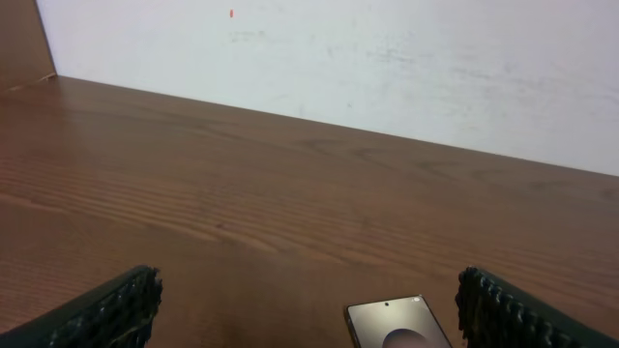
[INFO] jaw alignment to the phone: 6.9 cm right and 15.5 cm down
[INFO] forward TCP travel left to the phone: 10.9 cm
